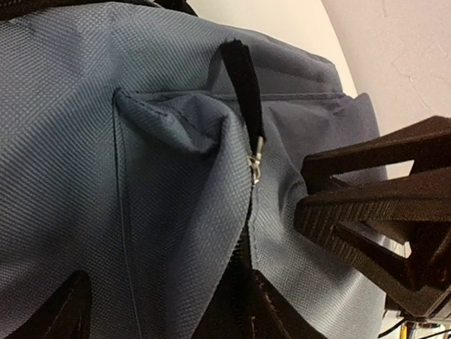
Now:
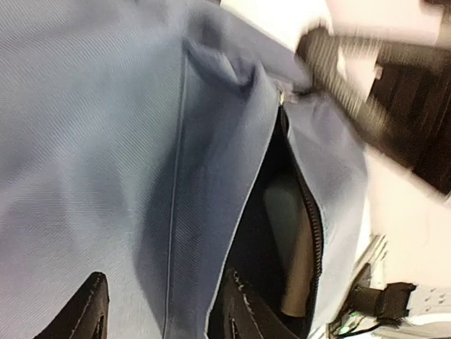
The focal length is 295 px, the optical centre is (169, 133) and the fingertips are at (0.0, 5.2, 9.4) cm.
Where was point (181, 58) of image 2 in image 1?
[109, 117]
